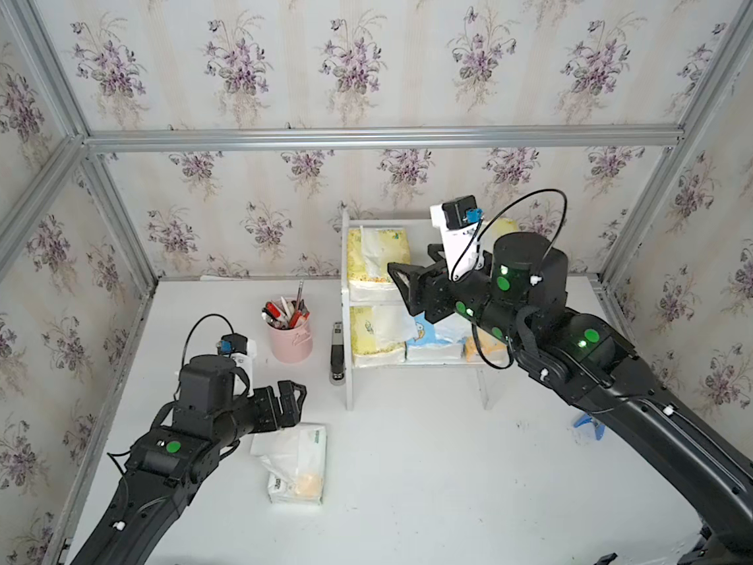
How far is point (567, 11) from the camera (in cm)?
82.7
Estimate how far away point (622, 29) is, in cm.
84.5
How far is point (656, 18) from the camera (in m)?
0.836
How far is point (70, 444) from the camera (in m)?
0.937
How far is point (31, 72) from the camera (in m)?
0.824
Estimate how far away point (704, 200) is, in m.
0.949
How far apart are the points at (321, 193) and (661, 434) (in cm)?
84.5
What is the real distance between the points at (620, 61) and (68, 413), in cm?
124.3
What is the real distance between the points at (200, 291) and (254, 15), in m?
0.646
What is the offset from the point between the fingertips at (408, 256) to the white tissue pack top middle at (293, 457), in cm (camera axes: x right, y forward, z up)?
-18.8, 21.9, -33.2
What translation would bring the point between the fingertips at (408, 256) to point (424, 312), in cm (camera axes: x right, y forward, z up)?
1.4, -6.7, -7.7
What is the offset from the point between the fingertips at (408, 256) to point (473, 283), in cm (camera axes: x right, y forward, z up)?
6.5, -9.8, -4.4
